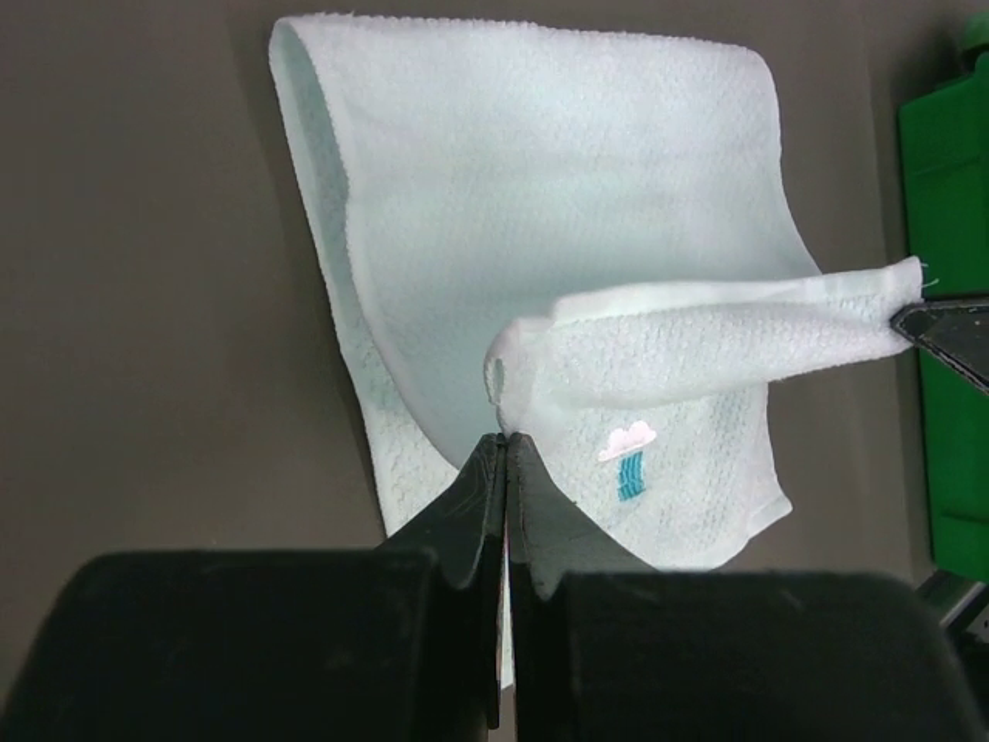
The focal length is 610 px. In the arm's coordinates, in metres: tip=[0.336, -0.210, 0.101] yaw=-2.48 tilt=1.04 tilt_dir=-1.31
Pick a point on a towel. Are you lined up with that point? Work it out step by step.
Towel: pixel (496, 170)
Where the gripper would land if it went straight down: (385, 434)
Offset right in the image ≈ 0.039 m
Offset up in the image ≈ 0.099 m
Image right, in the arm's axes = (cos(yaw), sin(yaw)) = (cos(-2.48), sin(-2.48)) = (-0.789, -0.614)
Image up, in the arm's axes = (-sin(yaw), cos(yaw)) = (0.614, -0.789)
Move = offset right × image right + offset up × image up = 0.039 × (-0.789, -0.614) + 0.099 × (0.614, -0.789) = (0.030, -0.102) m
Target = tip + move = (0.336, -0.210) + (0.030, -0.102) = (0.366, -0.312) m
Distance to move = √(0.030² + (-0.102)²) = 0.106 m
Lined up (within 0.02 m)? 0.106 ≥ 0.02, so no
